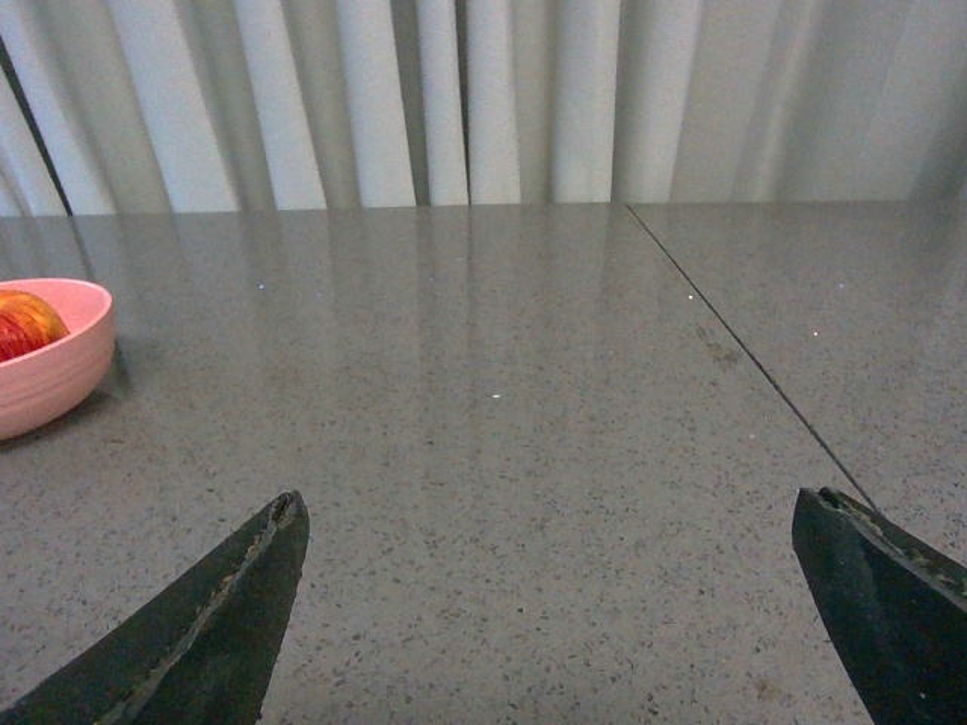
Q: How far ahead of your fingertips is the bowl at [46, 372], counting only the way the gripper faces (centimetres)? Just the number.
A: 17.8
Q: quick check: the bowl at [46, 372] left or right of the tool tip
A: left
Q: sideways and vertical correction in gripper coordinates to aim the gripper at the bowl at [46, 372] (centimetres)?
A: left: 22.6, down: 7.9
